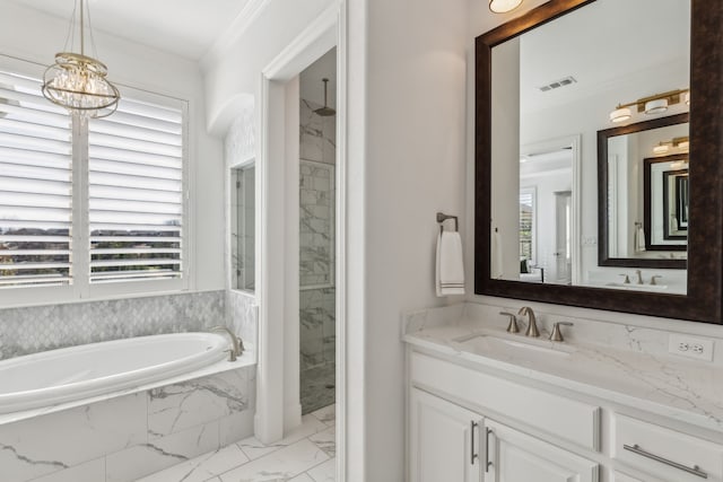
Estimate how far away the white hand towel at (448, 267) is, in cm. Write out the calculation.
Opposite edges: (450, 231), (450, 295)
Physical size ≈ 32.4 cm
Size in pixels = 295 - 231 = 64 px
Focal length ≈ 360 px
Depth = focal length × physical size / size in pixels = 360 × 32.4 / 64 = 182.2 cm
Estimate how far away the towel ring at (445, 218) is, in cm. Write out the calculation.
Opposite edges: (436, 218), (458, 224)
Physical size ≈ 12.3 cm
Size in pixels = √((458 - 436)² + (224 - 218)²) = 23 px
Depth = focal length × physical size / size in pixels = 360 × 12.3 / 23 = 192.5 cm
